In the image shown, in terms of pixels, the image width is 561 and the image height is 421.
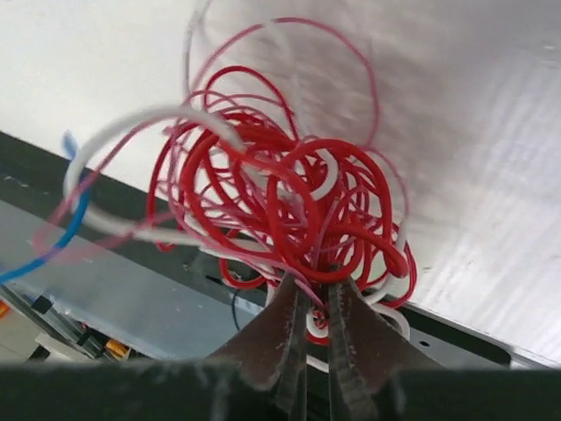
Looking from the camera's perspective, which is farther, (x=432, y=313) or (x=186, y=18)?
(x=432, y=313)

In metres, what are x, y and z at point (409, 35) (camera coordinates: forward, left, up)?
(0.139, -0.039, 0.052)

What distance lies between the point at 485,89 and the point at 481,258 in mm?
88

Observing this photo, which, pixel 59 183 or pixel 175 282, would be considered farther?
pixel 175 282

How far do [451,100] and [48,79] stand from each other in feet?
0.693

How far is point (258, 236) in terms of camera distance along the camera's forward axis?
13.7cm

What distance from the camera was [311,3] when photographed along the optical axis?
0.485 feet

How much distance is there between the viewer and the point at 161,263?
39.7cm

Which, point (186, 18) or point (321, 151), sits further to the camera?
point (186, 18)

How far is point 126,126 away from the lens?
24.2 cm

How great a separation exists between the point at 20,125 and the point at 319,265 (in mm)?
269

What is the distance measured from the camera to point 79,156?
29.0 centimetres

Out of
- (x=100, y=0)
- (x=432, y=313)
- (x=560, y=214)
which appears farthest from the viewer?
(x=432, y=313)

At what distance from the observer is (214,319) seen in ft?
0.996

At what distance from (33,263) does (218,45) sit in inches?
19.49

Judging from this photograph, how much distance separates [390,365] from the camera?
73mm

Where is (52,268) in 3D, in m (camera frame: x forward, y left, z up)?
(0.618, 0.285, -0.073)

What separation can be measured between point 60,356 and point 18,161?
81.2 cm

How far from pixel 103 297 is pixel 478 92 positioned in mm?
571

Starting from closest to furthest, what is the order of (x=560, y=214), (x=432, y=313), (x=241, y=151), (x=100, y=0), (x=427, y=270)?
1. (x=241, y=151)
2. (x=560, y=214)
3. (x=100, y=0)
4. (x=427, y=270)
5. (x=432, y=313)

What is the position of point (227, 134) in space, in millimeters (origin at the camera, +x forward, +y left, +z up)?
(140, 15, 22)

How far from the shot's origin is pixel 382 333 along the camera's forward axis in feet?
0.286

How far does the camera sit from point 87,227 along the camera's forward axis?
420mm
